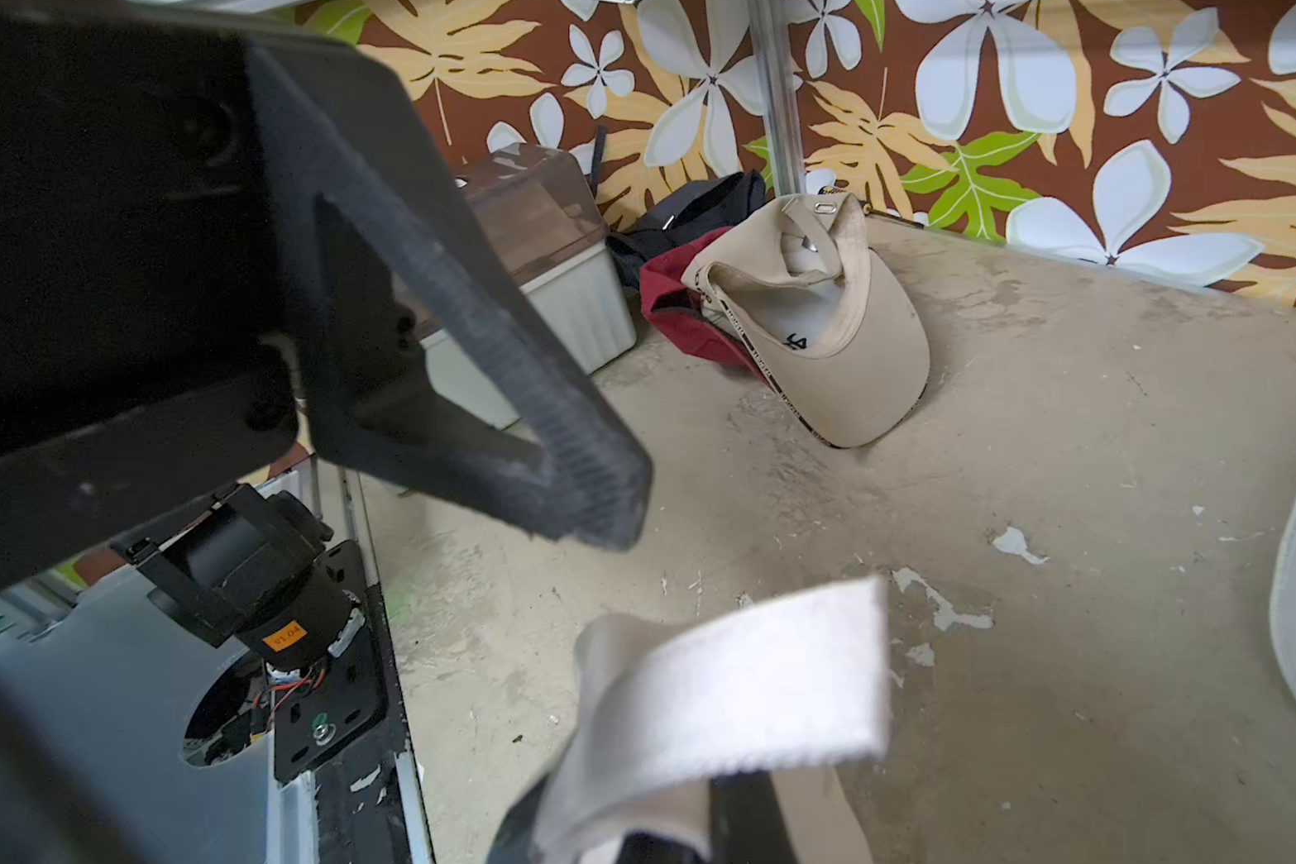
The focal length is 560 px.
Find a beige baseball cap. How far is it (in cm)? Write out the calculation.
Pixel: (801, 288)
Edge pixels: (750, 216), (909, 410)
Size in pixels = sqrt((909 - 750)^2 + (410 - 216)^2) = 251 px
True size ≈ 21.8 cm
Depth = focal length * true size / size in pixels = 560 * 21.8 / 251 = 48.6 cm
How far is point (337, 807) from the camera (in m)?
0.349
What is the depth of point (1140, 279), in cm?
52.9
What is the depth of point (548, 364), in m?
0.070
